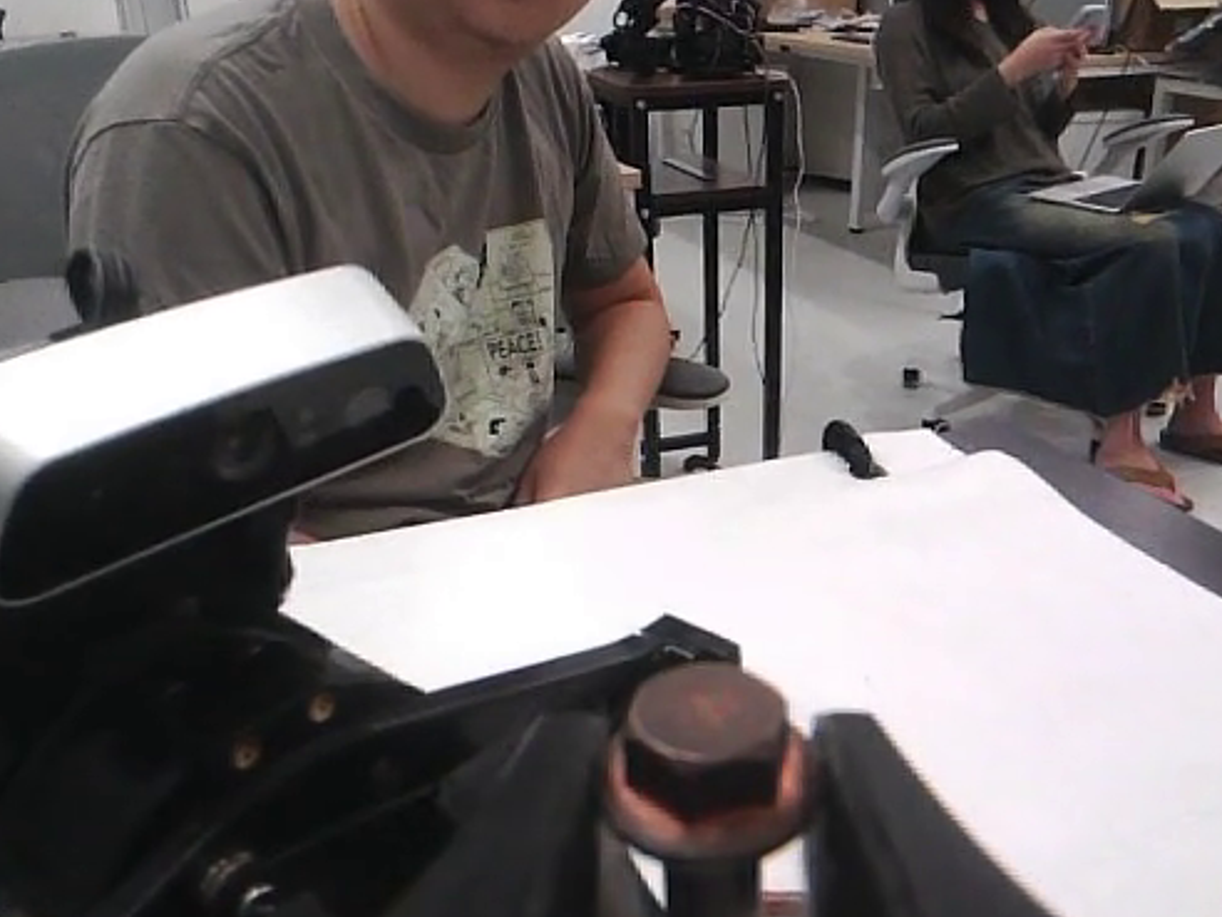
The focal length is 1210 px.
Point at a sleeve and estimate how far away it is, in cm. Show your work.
Pixel: (170, 200)
Edge pixels: (70, 235), (265, 184)
Size in pixels = sqrt((265 - 70)^2 + (235 - 184)^2) = 202 px
Physical size: about 10.8 cm
Distance from the camera = focal length * physical size / size in pixels = 1210 * 10.8 / 202 = 64.7 cm
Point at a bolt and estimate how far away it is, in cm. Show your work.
Pixel: (706, 734)
Edge pixels: (623, 750), (791, 729)
Size in pixels = sqrt((791 - 623)^2 + (750 - 729)^2) = 169 px
Physical size: about 1.5 cm
Distance from the camera = focal length * physical size / size in pixels = 1210 * 1.5 / 169 = 10.7 cm
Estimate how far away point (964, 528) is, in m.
0.745
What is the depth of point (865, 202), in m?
4.418
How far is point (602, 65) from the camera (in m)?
2.151
